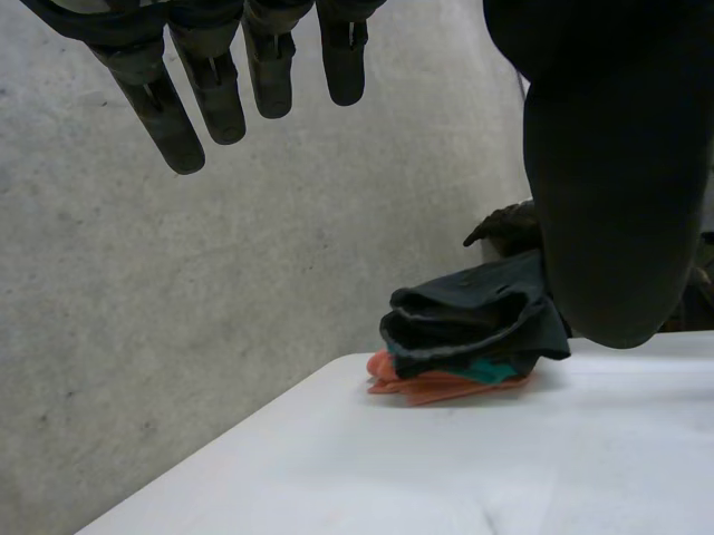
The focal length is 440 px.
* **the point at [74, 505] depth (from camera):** 56.1 centimetres
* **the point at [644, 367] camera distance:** 53.4 centimetres
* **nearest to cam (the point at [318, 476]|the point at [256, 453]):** the point at [318, 476]
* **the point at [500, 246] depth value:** 182.1 centimetres
